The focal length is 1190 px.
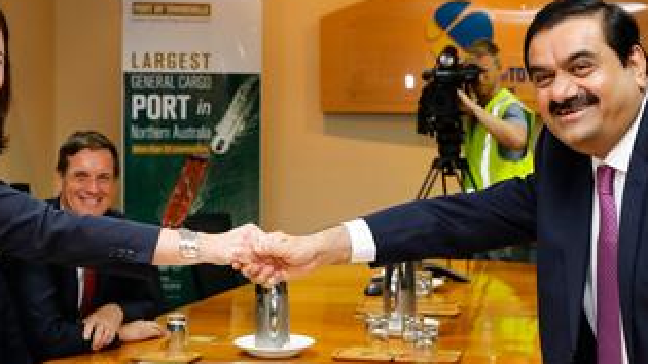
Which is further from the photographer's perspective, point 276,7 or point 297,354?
point 276,7

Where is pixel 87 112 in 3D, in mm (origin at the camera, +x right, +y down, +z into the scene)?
(-1533, -453, 7716)

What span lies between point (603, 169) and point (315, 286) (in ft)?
8.52

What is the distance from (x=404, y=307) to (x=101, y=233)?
1.39 meters

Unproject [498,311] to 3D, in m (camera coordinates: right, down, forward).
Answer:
(0.56, 0.41, 3.81)

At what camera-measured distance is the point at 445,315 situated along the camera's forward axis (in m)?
3.69

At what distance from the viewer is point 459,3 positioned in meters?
7.31

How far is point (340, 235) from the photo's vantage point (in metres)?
2.42

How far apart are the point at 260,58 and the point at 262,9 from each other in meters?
0.31

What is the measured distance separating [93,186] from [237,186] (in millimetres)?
3732

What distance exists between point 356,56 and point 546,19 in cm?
555

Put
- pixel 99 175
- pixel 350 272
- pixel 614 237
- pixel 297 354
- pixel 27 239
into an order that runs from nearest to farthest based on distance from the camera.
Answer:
1. pixel 614 237
2. pixel 27 239
3. pixel 297 354
4. pixel 99 175
5. pixel 350 272

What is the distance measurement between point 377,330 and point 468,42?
4.26 meters

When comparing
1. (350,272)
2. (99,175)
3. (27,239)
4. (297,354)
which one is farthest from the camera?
(350,272)

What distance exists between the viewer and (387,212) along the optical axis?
2373mm

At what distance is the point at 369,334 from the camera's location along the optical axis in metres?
3.28

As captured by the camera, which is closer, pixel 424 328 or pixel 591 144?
pixel 591 144

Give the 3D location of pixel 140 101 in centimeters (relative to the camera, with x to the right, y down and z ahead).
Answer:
(-111, -49, 723)

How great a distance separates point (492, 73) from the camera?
6290 millimetres

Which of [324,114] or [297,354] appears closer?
[297,354]

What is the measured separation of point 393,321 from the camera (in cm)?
329

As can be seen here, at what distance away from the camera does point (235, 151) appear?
7.37 m

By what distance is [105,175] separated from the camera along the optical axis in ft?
12.1
